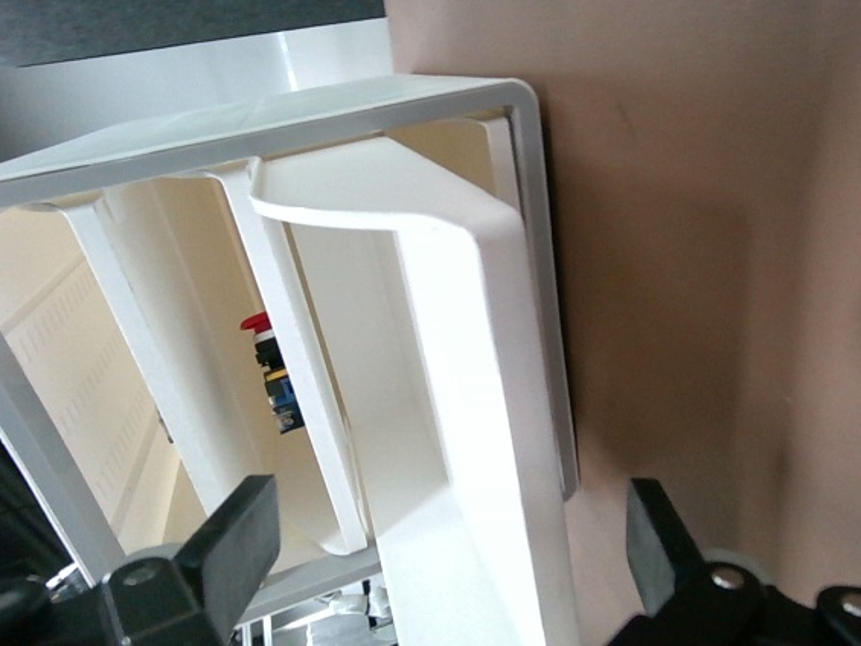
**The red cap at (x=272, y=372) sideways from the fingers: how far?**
left: 12.3 centimetres

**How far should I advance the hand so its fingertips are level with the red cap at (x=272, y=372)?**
about 19.6 centimetres

